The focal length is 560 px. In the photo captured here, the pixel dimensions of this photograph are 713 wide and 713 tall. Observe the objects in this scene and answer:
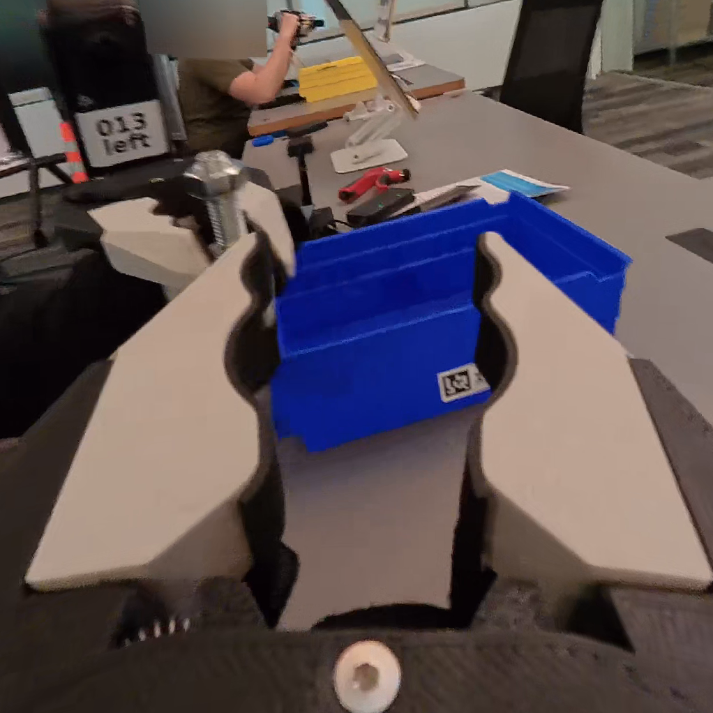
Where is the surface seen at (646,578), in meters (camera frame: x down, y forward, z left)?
(0.024, 0.064, -0.032)

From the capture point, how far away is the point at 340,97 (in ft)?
6.338

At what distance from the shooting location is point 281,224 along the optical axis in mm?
210

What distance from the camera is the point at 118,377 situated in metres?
0.089

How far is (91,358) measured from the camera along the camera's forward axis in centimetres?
37.0

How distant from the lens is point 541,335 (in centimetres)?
9.6

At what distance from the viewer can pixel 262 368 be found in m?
0.109

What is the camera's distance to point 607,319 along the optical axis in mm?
440

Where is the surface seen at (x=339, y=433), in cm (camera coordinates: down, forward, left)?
(5.6, 45.3, 1.4)

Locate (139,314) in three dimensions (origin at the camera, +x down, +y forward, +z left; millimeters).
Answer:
(-27, 331, 127)

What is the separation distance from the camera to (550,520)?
0.227ft

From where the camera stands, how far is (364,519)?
15.92 inches
